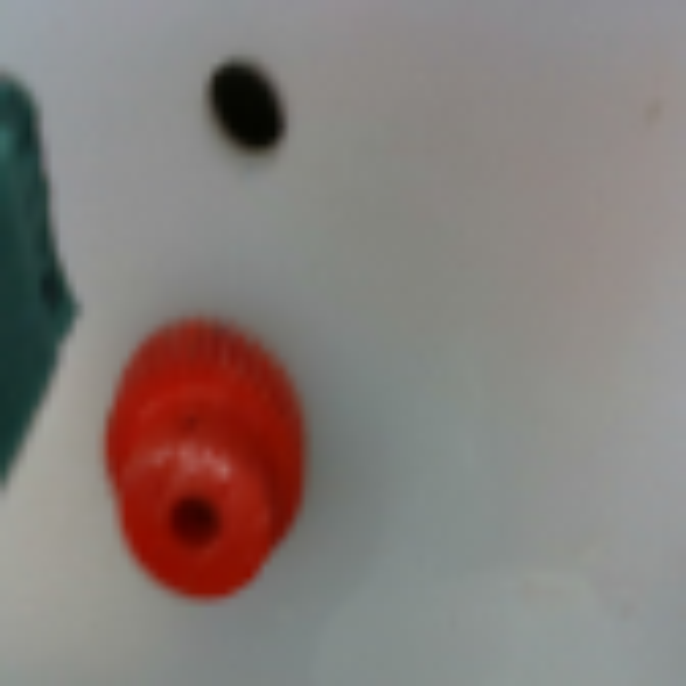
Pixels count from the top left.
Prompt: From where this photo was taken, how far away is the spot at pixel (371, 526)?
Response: About 25.5 cm from the camera.

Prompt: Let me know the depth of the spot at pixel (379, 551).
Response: Roughly 25.8 cm from the viewpoint.

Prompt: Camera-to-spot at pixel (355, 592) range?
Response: Close to 26.2 cm.

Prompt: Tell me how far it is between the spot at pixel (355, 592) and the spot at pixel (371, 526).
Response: They're about 3.4 cm apart.

